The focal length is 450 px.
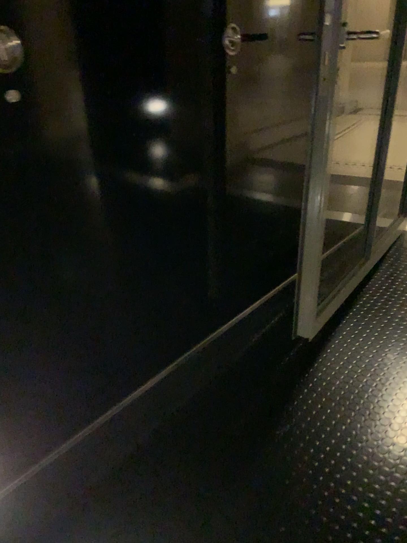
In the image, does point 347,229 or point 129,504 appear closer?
point 129,504

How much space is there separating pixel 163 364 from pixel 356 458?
66cm

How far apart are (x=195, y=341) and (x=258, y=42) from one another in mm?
998

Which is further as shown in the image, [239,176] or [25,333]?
[239,176]

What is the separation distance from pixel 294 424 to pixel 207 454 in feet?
1.01

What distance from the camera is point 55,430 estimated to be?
119 centimetres

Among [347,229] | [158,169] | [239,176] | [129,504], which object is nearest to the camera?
[158,169]

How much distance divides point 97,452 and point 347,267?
137cm

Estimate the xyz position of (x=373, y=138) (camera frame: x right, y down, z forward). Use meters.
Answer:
(0.73, -0.55, 1.92)

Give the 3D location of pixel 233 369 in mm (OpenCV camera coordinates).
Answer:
(119, 403, 1747)

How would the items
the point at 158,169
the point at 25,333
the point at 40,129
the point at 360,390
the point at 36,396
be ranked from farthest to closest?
the point at 360,390, the point at 158,169, the point at 36,396, the point at 25,333, the point at 40,129

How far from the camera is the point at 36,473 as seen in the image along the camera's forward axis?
45.9 inches

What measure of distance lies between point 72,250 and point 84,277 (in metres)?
0.09

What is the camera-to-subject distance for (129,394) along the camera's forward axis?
1.38m

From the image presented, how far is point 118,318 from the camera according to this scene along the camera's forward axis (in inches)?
49.0

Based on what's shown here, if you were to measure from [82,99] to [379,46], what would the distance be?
132 centimetres

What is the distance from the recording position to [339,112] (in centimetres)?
152

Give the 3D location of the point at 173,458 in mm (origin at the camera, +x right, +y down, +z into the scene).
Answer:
(-91, 607, 1412)

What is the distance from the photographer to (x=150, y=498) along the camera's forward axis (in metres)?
1.30

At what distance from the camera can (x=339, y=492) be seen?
4.16 ft

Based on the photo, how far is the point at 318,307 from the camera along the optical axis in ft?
6.05

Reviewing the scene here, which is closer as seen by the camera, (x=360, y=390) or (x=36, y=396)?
(x=36, y=396)

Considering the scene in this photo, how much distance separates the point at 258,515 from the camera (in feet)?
4.03
